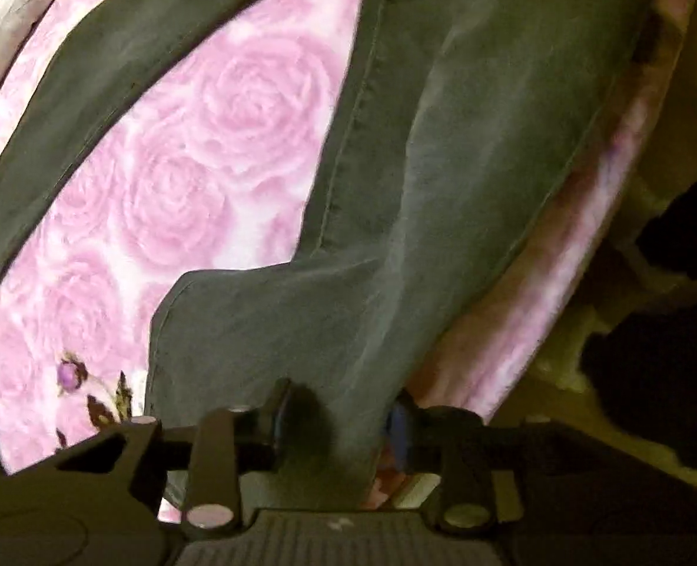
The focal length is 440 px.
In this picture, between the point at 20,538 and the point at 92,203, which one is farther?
the point at 92,203

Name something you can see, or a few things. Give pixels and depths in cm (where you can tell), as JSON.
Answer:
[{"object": "dark green trousers", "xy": [465, 143]}, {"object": "pink rose blanket", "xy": [207, 156], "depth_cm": 31.5}]

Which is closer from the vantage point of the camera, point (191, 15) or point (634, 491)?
point (634, 491)

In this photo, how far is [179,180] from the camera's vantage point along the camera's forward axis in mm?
321

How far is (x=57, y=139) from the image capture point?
365 millimetres

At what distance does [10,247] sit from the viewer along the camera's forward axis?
379mm

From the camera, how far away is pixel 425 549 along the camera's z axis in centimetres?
5.4

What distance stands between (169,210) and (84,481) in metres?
0.291

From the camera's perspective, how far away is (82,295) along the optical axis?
13.59 inches

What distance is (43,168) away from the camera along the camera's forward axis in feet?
1.221

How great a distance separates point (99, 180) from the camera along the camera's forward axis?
0.350m

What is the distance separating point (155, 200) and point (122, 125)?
0.094 meters

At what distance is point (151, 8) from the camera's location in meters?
0.325

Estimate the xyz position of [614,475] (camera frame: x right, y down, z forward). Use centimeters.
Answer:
(4.9, 3.5, 6.4)

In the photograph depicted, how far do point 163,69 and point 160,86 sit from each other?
17mm

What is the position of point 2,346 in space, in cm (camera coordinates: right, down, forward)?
(-38.9, 6.5, 37.6)

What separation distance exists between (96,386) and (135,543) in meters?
0.345
